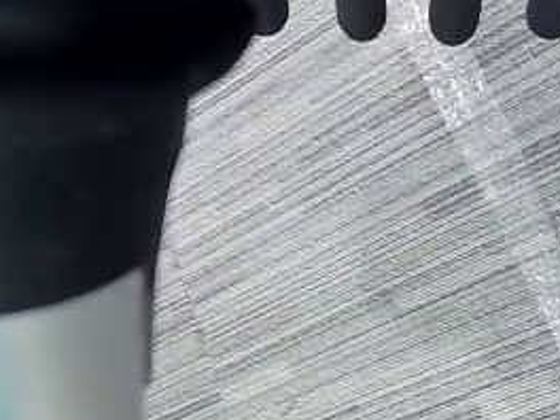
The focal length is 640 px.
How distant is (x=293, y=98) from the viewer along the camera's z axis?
0.72m

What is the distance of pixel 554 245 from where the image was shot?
590mm

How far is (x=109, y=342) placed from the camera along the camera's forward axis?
0.07 m

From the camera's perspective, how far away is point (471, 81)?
0.62 m

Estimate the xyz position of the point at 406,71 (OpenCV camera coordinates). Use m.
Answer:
(0.133, -0.146, 0.653)

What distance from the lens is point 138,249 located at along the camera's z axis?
67 mm

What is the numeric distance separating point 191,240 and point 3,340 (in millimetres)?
747

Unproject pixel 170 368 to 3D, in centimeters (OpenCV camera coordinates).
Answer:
(-13.1, 19.3, 83.0)

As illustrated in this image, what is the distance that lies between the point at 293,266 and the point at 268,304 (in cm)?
5.7

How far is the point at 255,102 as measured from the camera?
0.75 m

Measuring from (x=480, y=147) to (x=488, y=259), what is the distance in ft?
0.37

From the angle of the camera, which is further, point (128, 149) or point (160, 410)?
point (160, 410)

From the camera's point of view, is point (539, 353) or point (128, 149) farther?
point (539, 353)

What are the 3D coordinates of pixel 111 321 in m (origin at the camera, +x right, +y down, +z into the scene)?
(-0.017, 0.011, 0.068)

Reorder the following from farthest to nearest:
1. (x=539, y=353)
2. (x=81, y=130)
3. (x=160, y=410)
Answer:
(x=160, y=410), (x=539, y=353), (x=81, y=130)

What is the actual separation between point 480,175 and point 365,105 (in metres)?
0.14

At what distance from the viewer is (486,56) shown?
0.61m

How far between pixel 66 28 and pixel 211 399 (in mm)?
788

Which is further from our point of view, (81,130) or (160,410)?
(160,410)

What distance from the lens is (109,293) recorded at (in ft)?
0.22

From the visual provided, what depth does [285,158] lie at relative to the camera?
73.2 cm

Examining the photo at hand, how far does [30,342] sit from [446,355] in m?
0.63

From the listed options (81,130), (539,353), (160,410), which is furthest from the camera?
(160,410)
